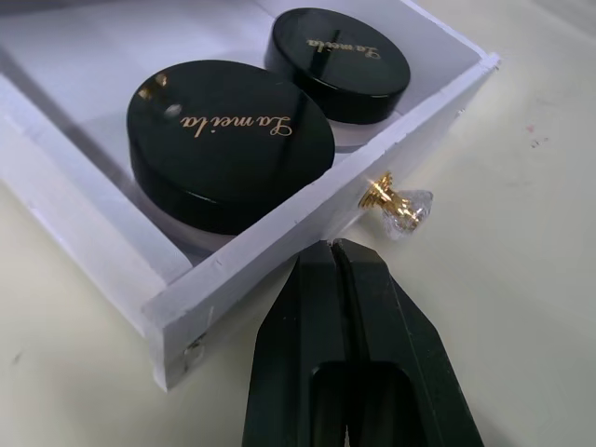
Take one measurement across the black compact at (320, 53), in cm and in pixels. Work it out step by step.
Actual size: about 4.8 cm
Opposite edges: (274, 25), (397, 102)
Apparent size = sqrt((397 - 274)^2 + (102 - 25)^2) = 145 px
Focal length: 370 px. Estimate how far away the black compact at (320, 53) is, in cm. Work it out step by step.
Depth = focal length * actual size / apparent size = 370 * 4.8 / 145 = 12.2 cm
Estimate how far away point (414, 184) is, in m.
0.146
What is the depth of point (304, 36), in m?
0.122
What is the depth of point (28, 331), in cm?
8.0
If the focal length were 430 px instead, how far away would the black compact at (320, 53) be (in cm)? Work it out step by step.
Depth = focal length * actual size / apparent size = 430 * 4.8 / 145 = 14.2 cm
